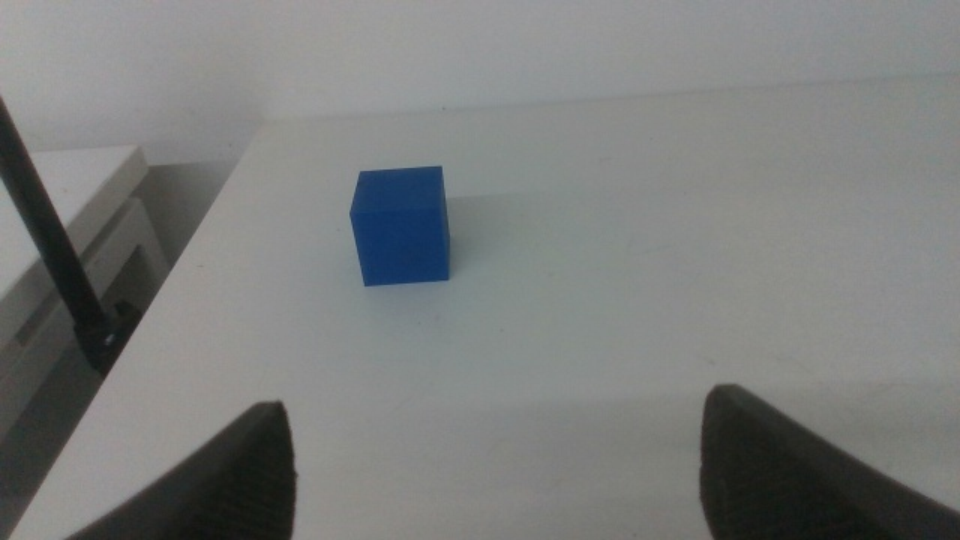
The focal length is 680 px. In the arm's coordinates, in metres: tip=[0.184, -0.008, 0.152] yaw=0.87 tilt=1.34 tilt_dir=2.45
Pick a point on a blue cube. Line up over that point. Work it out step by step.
Blue cube: at (402, 225)
Going straight down, the gripper lands: below the picture
Gap right in the picture ≈ -0.049 m
Gap up in the picture ≈ 0.241 m
Picture right, in the arm's axes = (cos(yaw), sin(yaw)) = (cos(0.87), sin(0.87)) = (0.645, 0.764)
Picture up, in the arm's axes = (-sin(yaw), cos(yaw)) = (-0.764, 0.645)
Move = gap right · picture right + gap up · picture up = -0.049 · (0.645, 0.764) + 0.241 · (-0.764, 0.645) = (-0.216, 0.118) m
Target = tip + move = (0.184, -0.008) + (-0.216, 0.118) = (-0.032, 0.110) m
Distance to move = √((-0.216)² + 0.118²) = 0.246 m
Lined up before the move (within 0.02 m)? 0.246 ≥ 0.02, so no
